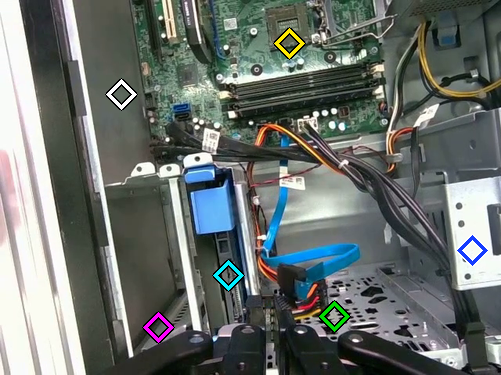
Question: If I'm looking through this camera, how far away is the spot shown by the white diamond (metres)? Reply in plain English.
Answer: That's 0.262 metres.

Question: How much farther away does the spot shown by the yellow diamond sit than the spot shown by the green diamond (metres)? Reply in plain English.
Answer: Roughly 0.060 metres.

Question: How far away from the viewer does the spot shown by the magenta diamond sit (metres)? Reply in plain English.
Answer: That's 0.242 metres.

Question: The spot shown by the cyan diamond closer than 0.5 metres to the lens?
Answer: Yes

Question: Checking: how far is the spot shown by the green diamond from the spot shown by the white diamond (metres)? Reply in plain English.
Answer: Straight line: 0.257 metres.

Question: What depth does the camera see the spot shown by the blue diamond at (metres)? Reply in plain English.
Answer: Approximately 0.172 metres.

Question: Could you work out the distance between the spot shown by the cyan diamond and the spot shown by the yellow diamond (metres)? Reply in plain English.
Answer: About 0.242 metres apart.

